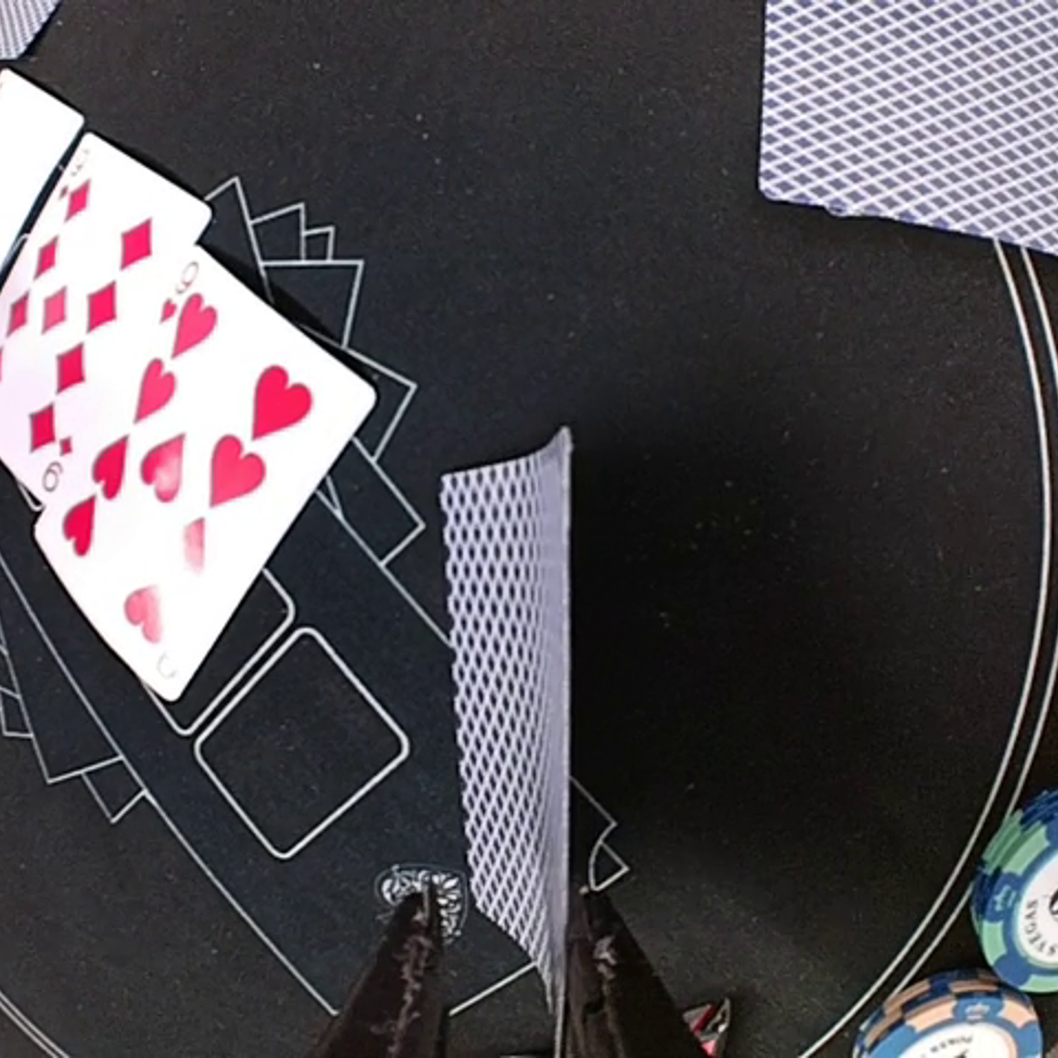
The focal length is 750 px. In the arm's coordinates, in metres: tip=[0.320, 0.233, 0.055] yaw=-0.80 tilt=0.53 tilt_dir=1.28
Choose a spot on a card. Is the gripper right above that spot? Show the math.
Card: at (20, 137)
Where the gripper would land: (564, 826)
Error right in the image ≈ -0.155 m
Error up in the image ≈ 0.176 m
Image right, in the arm's axes = (cos(yaw), sin(yaw)) = (cos(-0.80), sin(-0.80)) = (0.697, -0.717)
Image up, in the arm's axes = (-sin(yaw), cos(yaw)) = (0.717, 0.697)
Move = error right * image right + error up * image up = -0.155 * (0.697, -0.717) + 0.176 * (0.717, 0.697) = (0.018, 0.234) m
New position = tip + move = (0.320, 0.233) + (0.018, 0.234) = (0.338, 0.467) m
Length of the move = sqrt(0.018^2 + 0.234^2) = 0.235 m
Lined up (within 0.02 m)? 0.235 >= 0.02, so no
